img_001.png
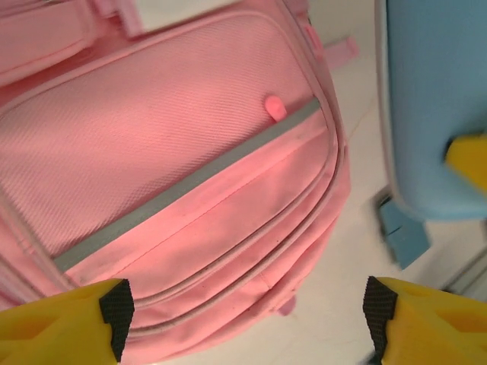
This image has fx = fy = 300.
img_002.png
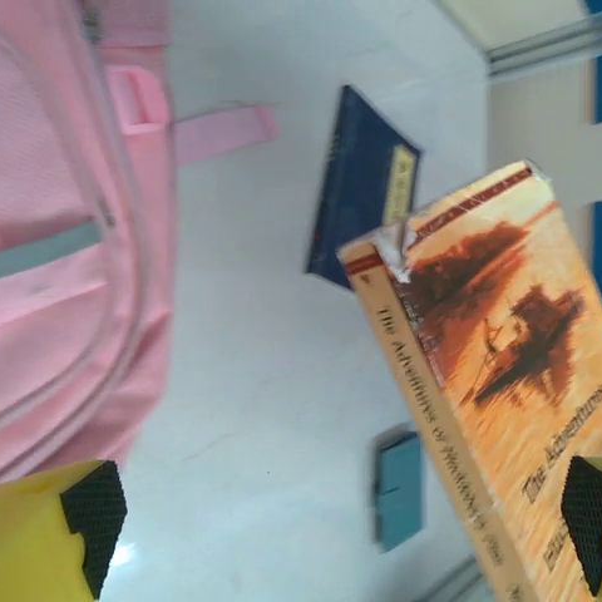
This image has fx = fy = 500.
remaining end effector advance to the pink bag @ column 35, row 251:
0.11 m.
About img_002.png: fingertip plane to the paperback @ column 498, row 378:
0.08 m.
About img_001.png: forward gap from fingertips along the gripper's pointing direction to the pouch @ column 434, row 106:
0.09 m.
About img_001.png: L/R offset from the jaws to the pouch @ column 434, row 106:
0.10 m to the right.
